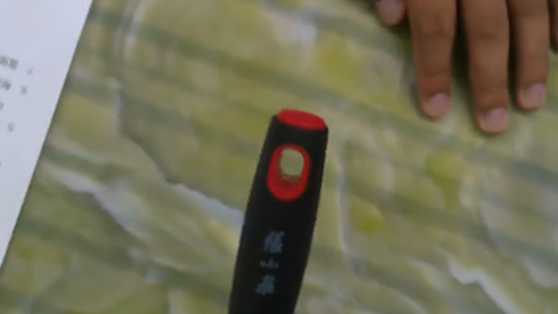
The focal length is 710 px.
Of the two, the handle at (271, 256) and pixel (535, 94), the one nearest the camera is the handle at (271, 256).
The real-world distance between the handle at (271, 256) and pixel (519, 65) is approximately 0.195 metres.
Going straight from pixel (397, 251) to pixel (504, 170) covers 0.073 metres.
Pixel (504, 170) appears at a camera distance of 0.383 metres.
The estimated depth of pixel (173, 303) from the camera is 0.390 metres.
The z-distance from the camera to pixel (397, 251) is 0.384 metres.
